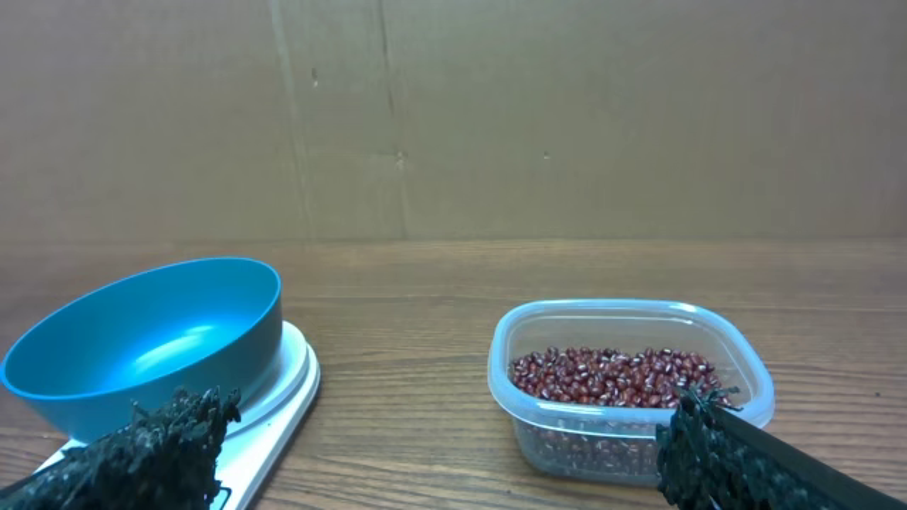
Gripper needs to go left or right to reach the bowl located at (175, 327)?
left
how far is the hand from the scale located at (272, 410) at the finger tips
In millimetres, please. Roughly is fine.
275
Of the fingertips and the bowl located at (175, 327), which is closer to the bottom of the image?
The fingertips.
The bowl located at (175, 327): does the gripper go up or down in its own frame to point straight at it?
down
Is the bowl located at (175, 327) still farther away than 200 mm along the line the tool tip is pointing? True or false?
True.
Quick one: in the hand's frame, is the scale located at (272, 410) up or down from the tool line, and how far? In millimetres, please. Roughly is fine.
down: 167
